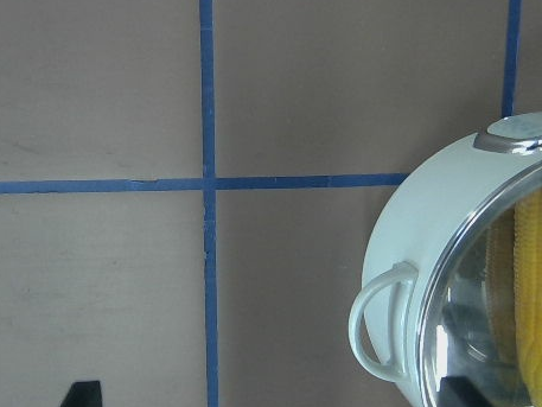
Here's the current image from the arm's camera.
Input: What's the fingertip-to-target distance if the target is the pot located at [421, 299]?
a. 35.9 centimetres
b. 67.4 centimetres
c. 19.1 centimetres
Output: c
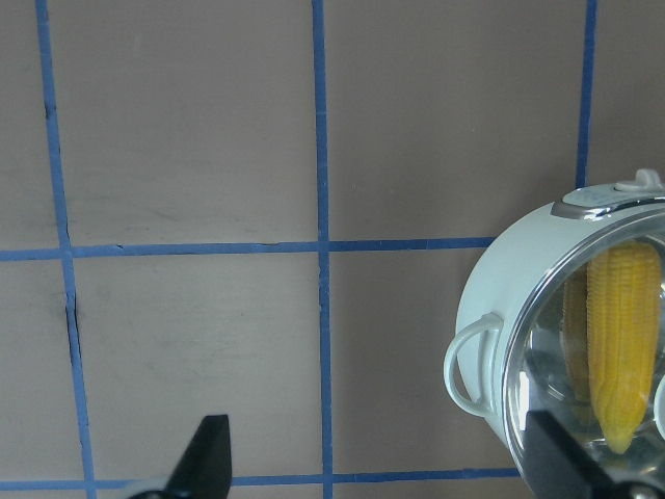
Input: What's the fingertip-to-target distance if the target is the pot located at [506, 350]?
a. 28.8 centimetres
b. 13.4 centimetres
c. 19.6 centimetres
Output: c
